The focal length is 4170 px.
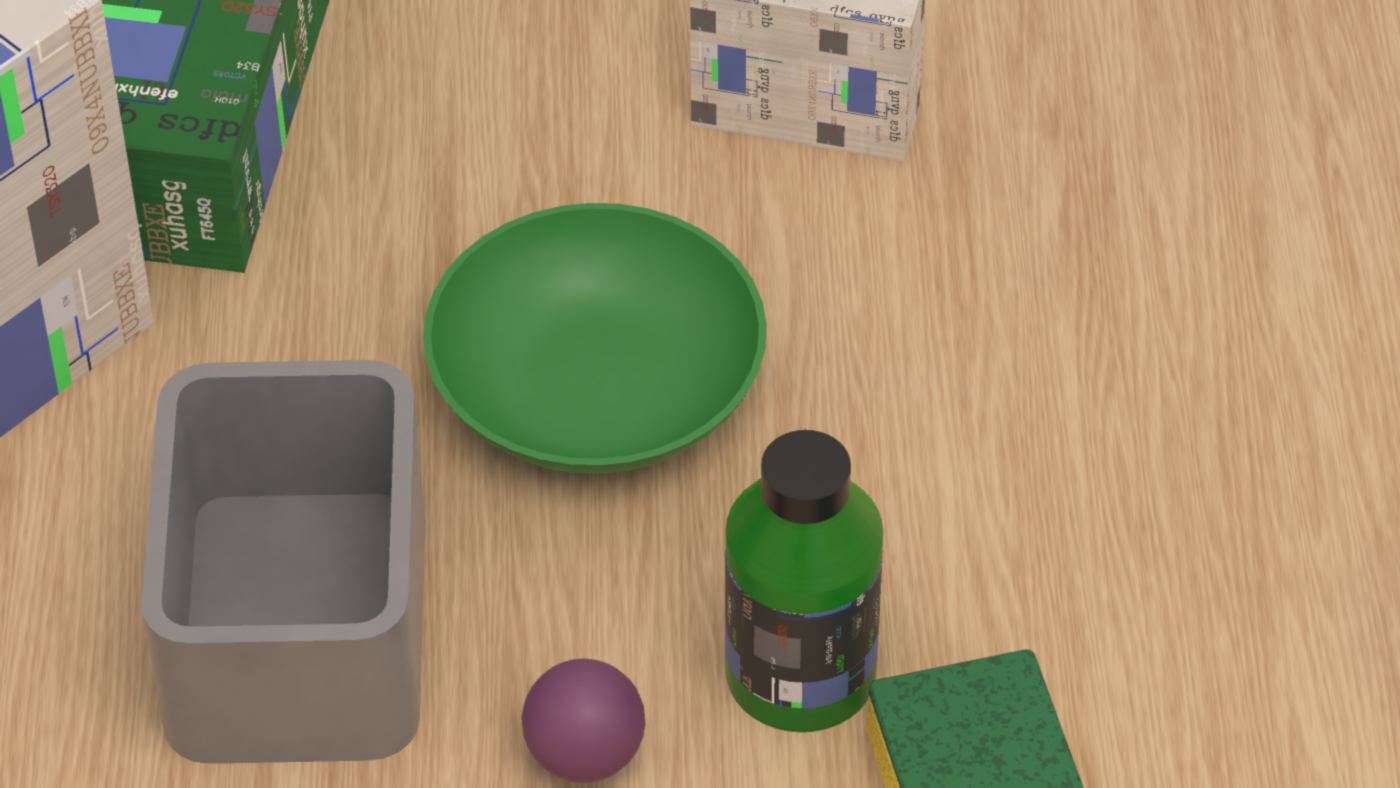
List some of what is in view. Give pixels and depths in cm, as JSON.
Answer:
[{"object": "bottle", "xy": [802, 587], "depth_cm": 140.1}, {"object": "ball", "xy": [583, 720], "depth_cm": 142.1}]

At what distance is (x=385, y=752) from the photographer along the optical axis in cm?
145.6

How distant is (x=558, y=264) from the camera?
1.585 metres

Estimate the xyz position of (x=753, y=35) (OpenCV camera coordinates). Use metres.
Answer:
(0.021, -0.138, 1.602)

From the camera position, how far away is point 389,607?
1.411 metres

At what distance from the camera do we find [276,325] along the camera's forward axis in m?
1.585

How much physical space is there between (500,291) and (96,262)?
0.501 feet

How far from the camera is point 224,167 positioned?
155.5 centimetres

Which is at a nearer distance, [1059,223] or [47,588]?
[47,588]

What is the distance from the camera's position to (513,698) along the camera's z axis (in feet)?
4.839

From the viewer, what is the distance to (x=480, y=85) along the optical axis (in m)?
1.664

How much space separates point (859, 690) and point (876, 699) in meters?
0.024

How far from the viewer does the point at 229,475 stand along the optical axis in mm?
1519

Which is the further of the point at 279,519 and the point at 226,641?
the point at 279,519

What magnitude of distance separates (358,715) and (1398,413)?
0.409 m

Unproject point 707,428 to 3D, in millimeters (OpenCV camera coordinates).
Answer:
(3, 12, 1511)

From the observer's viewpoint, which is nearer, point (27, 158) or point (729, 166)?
point (27, 158)

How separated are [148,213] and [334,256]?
7.4cm
